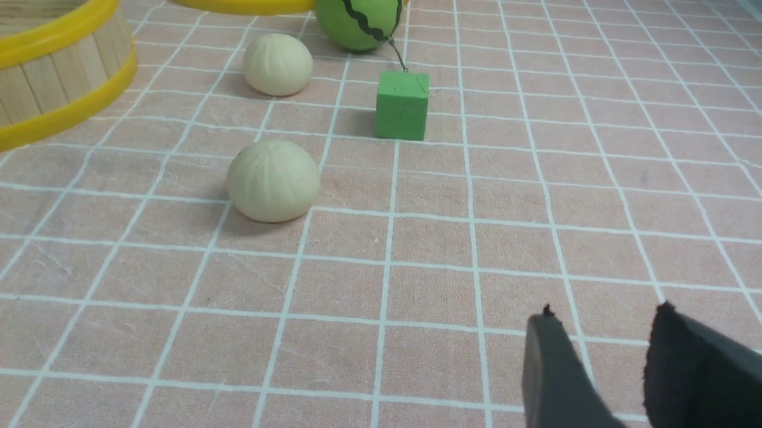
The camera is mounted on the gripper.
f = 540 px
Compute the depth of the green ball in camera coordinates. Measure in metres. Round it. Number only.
0.45

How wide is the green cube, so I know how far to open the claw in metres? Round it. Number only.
0.04

